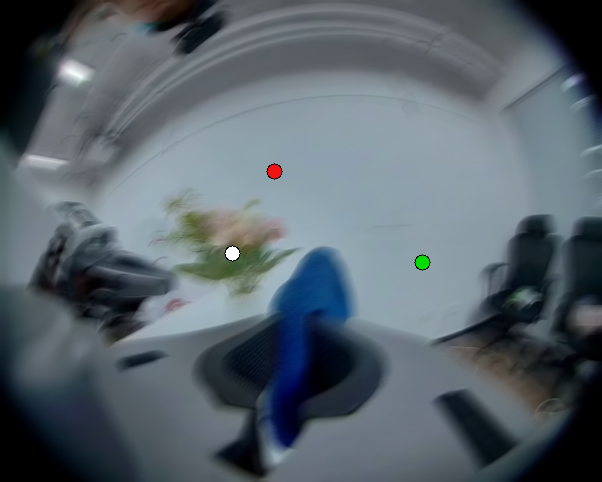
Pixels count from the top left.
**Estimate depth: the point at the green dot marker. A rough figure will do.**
approx. 82 cm

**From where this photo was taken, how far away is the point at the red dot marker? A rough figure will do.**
approx. 96 cm

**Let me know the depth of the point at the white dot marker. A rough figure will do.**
approx. 16 cm

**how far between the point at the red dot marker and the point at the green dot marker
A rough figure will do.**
approx. 126 cm

